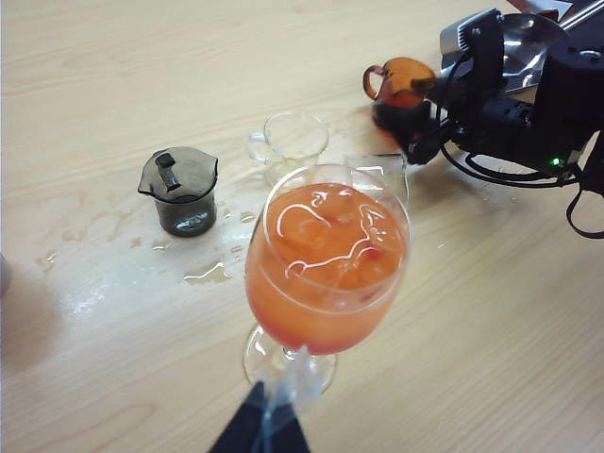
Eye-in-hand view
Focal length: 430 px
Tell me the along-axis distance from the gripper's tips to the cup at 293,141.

Still 39.6 cm.

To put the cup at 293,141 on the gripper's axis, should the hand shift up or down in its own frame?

You'd move down.

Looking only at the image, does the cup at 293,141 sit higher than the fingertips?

Yes.

